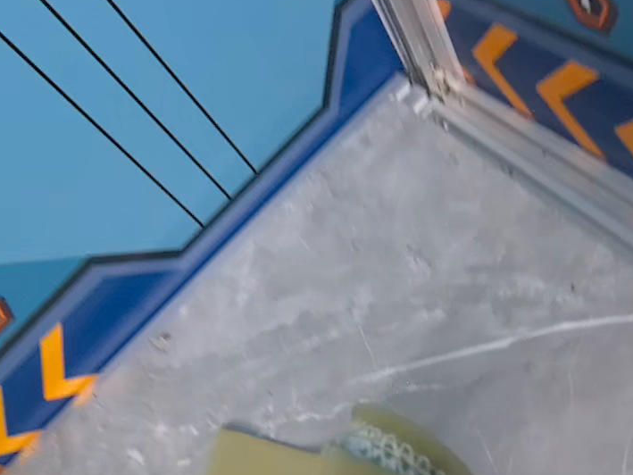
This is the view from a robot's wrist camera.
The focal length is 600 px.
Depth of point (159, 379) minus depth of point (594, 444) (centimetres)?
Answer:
roughly 21.5 cm
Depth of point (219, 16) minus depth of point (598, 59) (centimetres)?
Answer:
roughly 11.7 cm
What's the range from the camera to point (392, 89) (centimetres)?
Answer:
roughly 62.0 cm
